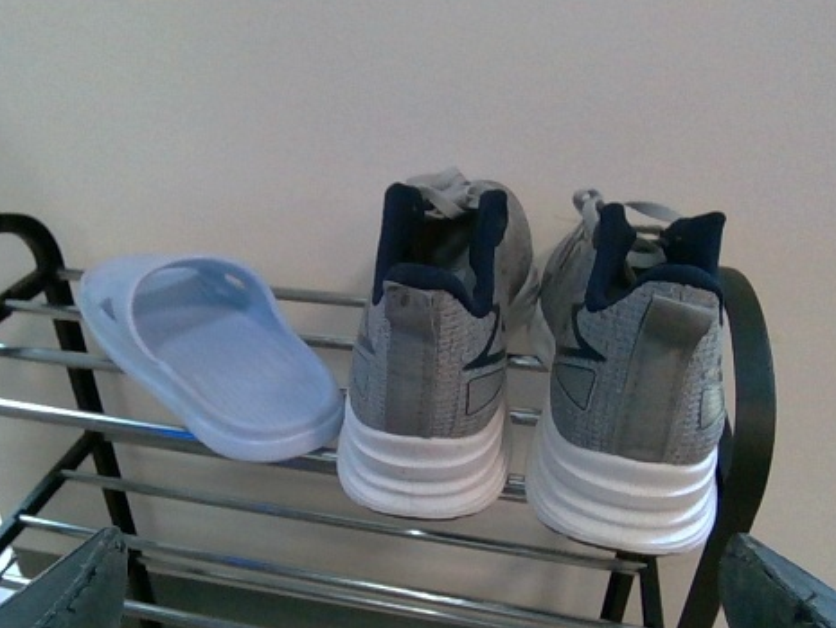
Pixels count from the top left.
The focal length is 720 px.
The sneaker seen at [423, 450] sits 21 centimetres from the gripper's fingertips.
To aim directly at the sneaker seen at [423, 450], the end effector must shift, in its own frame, down.
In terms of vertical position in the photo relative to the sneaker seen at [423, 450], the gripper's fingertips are further down.
